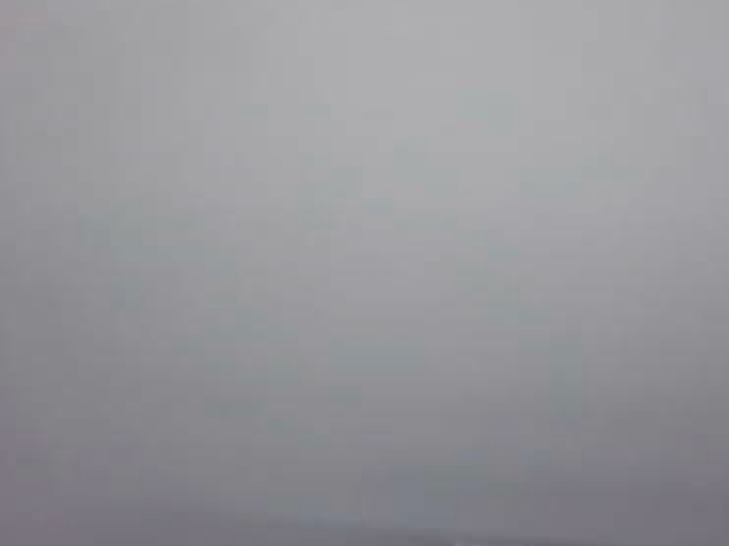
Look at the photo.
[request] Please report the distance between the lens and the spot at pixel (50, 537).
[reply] roughly 1.037 m
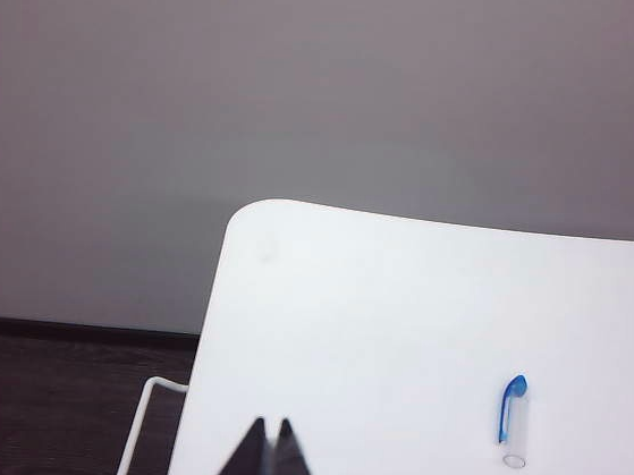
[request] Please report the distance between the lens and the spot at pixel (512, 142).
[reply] roughly 0.812 m
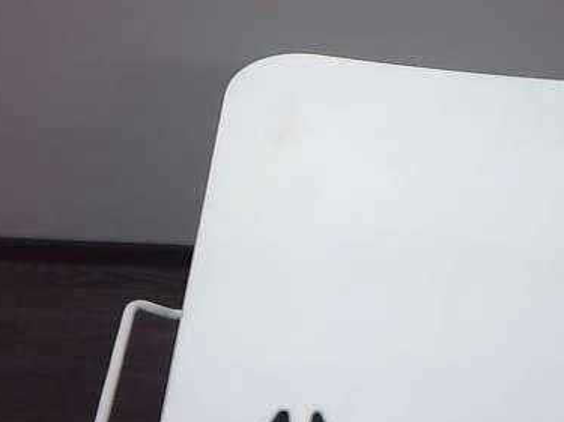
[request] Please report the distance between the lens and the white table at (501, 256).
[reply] roughly 0.341 m
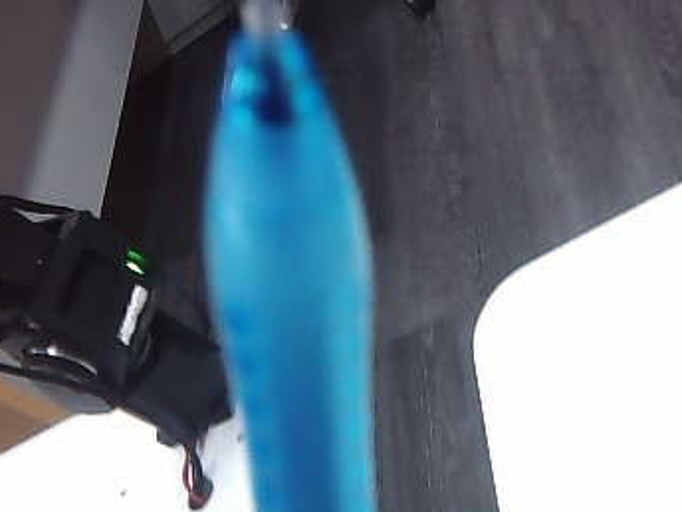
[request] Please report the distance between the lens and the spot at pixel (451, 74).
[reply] roughly 1.847 m
